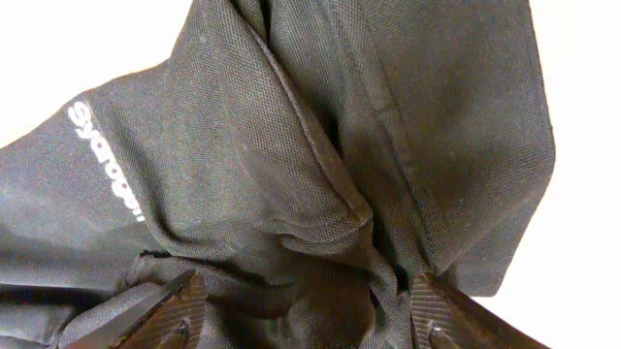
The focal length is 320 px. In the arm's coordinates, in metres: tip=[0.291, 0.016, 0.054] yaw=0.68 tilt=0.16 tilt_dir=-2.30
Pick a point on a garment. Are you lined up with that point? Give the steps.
Garment: pixel (315, 163)
Going straight down, the gripper lands at: (318, 238)
Gap right in the image ≈ -0.002 m
Gap up in the image ≈ 0.027 m
Image right, in the arm's axes = (cos(yaw), sin(yaw)) = (cos(0.68), sin(0.68)) = (0.778, 0.629)
Image up, in the arm's axes = (-sin(yaw), cos(yaw)) = (-0.629, 0.778)
Move = gap right × image right + gap up × image up = -0.002 × (0.778, 0.629) + 0.027 × (-0.629, 0.778) = (-0.019, 0.020) m
Goal = tip + move = (0.291, 0.016) + (-0.019, 0.020) = (0.272, 0.036) m
Length of the move = √((-0.019)² + 0.020²) = 0.028 m
Lined up (within 0.02 m)? 0.028 ≥ 0.02, so no
